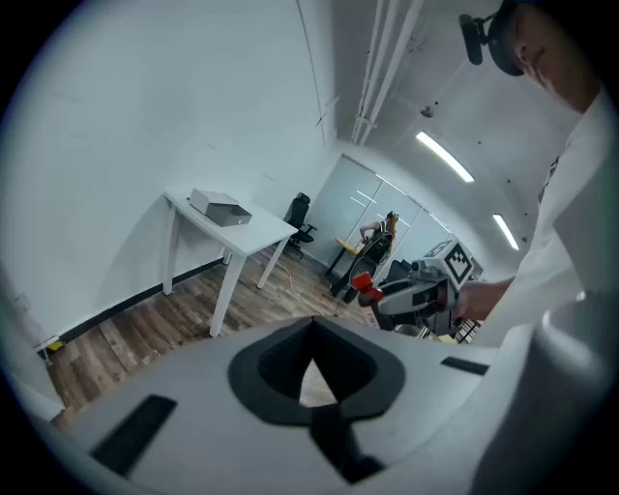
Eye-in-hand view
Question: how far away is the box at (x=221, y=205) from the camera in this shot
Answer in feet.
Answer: 2.2 ft

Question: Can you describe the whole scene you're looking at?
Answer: I'm in a tilted, wide-angle view of an office-like room with white walls, a wood-look floor and long ceiling lights. A white table stands by the wall, and farther back there are dark office chairs, a seated person and glass panels. On the right, a person in a white top and a dark cap is holding a gripper-like device with red tips and a black-and-white marker.

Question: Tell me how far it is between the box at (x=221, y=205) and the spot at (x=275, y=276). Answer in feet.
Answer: 4.5 ft

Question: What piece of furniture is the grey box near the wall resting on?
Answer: A white table.

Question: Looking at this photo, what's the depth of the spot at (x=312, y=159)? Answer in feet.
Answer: 7.0 ft

